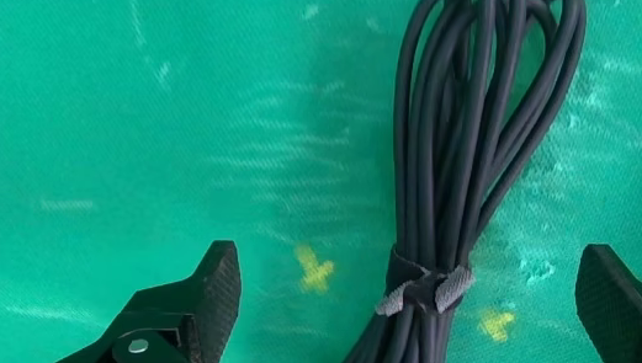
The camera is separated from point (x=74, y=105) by nineteen centimetres.
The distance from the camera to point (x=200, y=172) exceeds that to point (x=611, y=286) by six centimetres.
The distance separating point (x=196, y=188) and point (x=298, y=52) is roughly six centimetres.
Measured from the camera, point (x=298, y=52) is seventeen centimetres away.
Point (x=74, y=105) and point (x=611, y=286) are seventeen centimetres apart.
